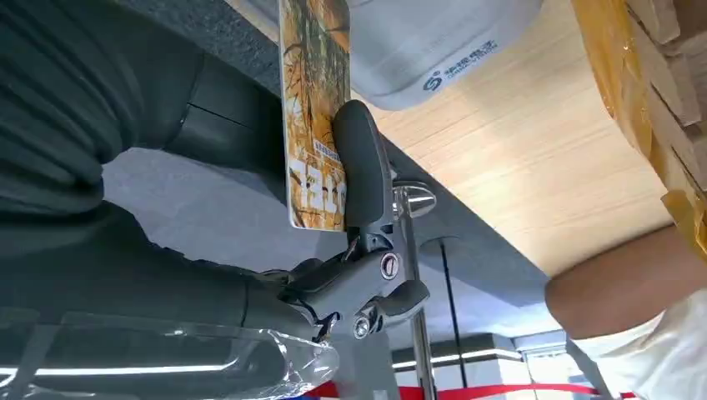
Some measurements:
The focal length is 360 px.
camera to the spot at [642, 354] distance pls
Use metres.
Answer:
0.474
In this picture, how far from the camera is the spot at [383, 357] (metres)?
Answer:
1.183
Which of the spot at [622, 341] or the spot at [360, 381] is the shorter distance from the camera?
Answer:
spot at [622, 341]
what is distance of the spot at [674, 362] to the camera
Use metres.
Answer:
0.461
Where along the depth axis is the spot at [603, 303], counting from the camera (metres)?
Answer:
0.474
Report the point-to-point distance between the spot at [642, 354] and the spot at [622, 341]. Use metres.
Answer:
0.030
